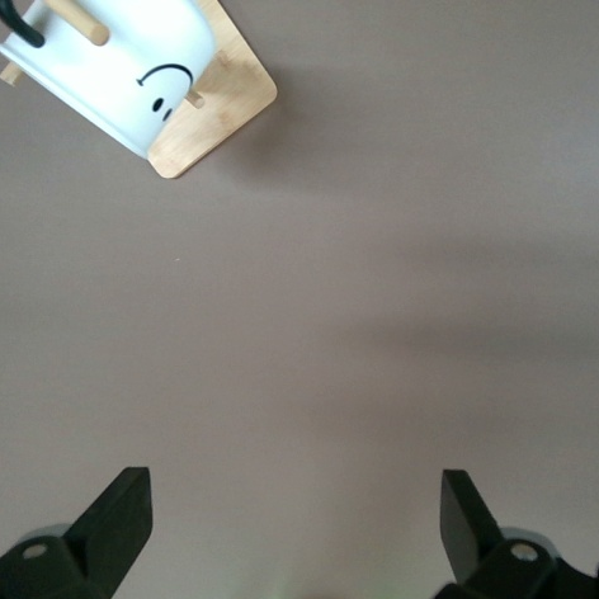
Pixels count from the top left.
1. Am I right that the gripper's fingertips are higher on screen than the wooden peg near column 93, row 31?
No.
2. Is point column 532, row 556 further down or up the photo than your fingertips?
In the photo, point column 532, row 556 appears further down.
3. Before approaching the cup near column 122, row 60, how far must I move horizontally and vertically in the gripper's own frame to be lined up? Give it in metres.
The in-plane displacement from the gripper axis to the cup near column 122, row 60 amounts to 0.099m left and 0.186m up.
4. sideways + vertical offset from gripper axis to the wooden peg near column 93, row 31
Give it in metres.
The sideways and vertical offset from the gripper's axis to the wooden peg near column 93, row 31 is 0.092m left and 0.179m up.
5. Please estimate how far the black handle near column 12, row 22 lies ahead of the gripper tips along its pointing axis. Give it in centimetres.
I'd say 8.8cm.
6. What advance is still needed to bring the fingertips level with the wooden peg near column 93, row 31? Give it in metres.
The wooden peg near column 93, row 31: 0.064m.
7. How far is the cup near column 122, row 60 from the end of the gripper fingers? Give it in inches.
approx 9.4in
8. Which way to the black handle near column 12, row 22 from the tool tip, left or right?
Easy: left.
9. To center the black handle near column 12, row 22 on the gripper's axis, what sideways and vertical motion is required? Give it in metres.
It's 0.142m left and 0.194m up in the gripper's frame.
